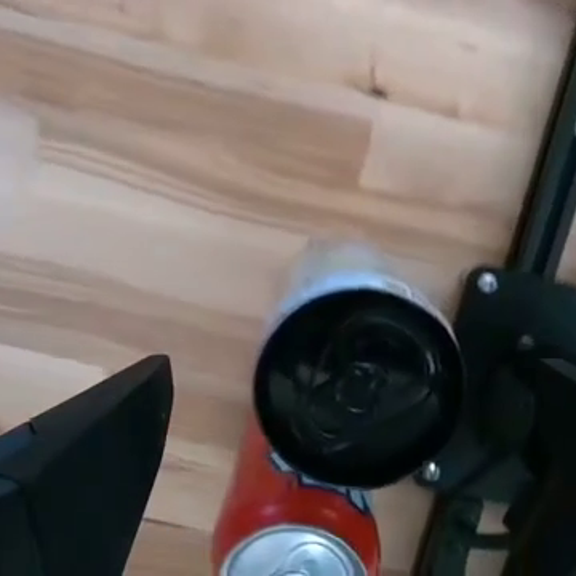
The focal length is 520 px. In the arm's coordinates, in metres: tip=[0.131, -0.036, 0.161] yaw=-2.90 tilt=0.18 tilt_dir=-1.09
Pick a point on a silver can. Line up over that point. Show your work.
Silver can: pixel (357, 384)
Where the gripper would land: (363, 345)
Offset right in the picture ≈ -0.001 m
Offset up in the picture ≈ -0.010 m
Picture right, in the arm's axes = (cos(yaw), sin(yaw)) = (cos(-2.90), sin(-2.90)) = (-0.971, -0.239)
Picture up, in the arm's axes = (-sin(yaw), cos(yaw)) = (0.239, -0.971)
Move = offset right · picture right + offset up · picture up = -0.001 · (-0.971, -0.239) + (-0.010) · (0.239, -0.971) = (-0.001, 0.010) m
New position = tip + move = (0.131, -0.036) + (-0.001, 0.010) = (0.130, -0.026) m
Distance to move = √((-0.001)² + 0.010²) = 0.010 m
Lined up to begin with (within 0.02 m)? 0.010 < 0.02, so yes
